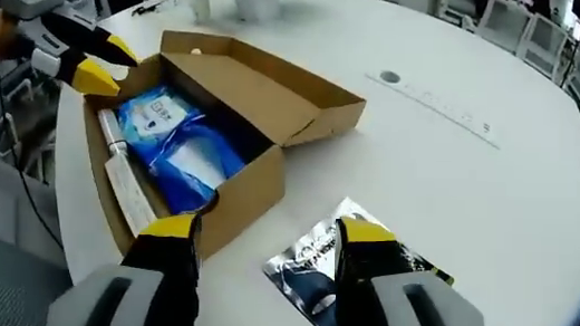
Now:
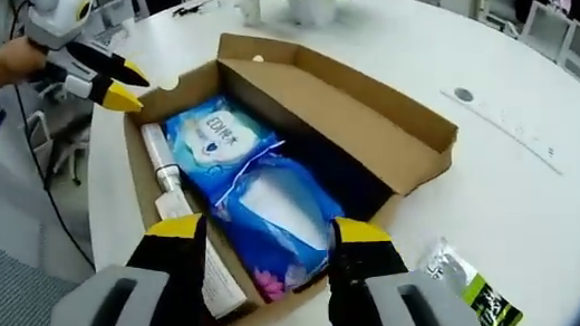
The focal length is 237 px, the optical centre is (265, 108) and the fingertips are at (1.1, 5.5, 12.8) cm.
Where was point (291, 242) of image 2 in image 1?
[198, 186]
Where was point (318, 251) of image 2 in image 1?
[213, 190]
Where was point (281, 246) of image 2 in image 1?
[191, 188]
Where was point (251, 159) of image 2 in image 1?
[177, 128]
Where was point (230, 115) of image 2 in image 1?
[169, 99]
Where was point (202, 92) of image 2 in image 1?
[148, 81]
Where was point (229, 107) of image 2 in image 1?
[169, 93]
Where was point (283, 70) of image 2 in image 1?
[216, 61]
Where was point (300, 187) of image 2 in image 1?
[213, 147]
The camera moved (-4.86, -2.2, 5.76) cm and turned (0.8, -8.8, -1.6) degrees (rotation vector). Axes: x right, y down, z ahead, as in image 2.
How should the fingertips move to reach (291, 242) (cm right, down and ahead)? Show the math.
Same point in image 1: (198, 186)
Lens distortion: too large to triangulate
Depth by eye ≈ 14.4 cm
Right of the camera ≈ 1.8 cm
Down from the camera ≈ 9.3 cm
From the fingertips = (right, down, depth) - fingertips = (1.8, 9.3, 14.4) - (1.1, 5.5, 12.8) = (0.7, 3.8, 1.6) cm
Between the fingers? no
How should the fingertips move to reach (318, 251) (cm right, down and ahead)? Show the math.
Same point in image 1: (213, 190)
Lens distortion: too large to triangulate
Depth by eye ≈ 13.9 cm
Right of the camera ≈ 3.6 cm
Down from the camera ≈ 9.9 cm
From the fingertips = (right, down, depth) - fingertips = (3.6, 9.9, 13.9) - (1.1, 5.5, 12.8) = (2.5, 4.4, 1.1) cm
Between the fingers? no
